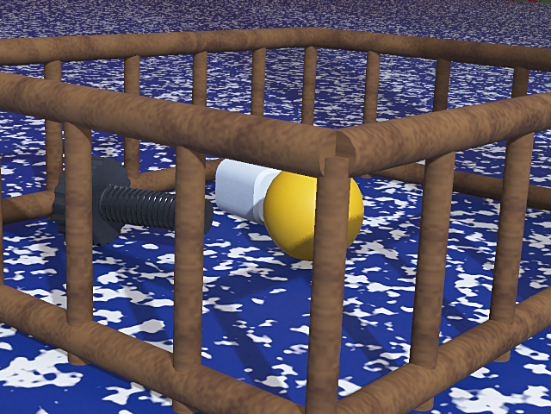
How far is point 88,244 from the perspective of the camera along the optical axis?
28.2 cm

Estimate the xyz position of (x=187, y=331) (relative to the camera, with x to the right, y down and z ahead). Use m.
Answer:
(-0.024, 0.034, 0.256)

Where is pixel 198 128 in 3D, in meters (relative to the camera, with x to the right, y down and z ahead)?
(-0.019, -0.020, 0.236)

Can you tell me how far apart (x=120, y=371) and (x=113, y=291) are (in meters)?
0.085

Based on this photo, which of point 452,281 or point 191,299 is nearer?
point 191,299

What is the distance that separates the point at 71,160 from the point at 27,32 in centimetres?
131.4

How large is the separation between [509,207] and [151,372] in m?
0.120

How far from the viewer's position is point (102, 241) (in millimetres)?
408

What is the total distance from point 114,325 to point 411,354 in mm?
109

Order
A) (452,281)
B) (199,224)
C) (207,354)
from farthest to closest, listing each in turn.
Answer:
(452,281) → (207,354) → (199,224)

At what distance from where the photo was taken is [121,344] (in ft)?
0.901

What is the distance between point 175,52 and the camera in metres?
0.486

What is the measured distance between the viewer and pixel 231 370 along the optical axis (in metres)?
0.291

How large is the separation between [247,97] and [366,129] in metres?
0.667

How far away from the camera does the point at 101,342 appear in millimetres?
279

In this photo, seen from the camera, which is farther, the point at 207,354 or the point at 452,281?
the point at 452,281

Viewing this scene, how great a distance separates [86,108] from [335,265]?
8.9 cm

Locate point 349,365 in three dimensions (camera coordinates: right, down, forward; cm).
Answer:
(2.4, 5.0, 29.9)

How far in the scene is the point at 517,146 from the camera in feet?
0.946

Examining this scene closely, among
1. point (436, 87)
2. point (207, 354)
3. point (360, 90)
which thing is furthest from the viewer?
point (360, 90)

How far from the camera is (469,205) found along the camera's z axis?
509 mm

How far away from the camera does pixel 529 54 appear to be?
1.587 ft

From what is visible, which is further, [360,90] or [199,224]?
[360,90]
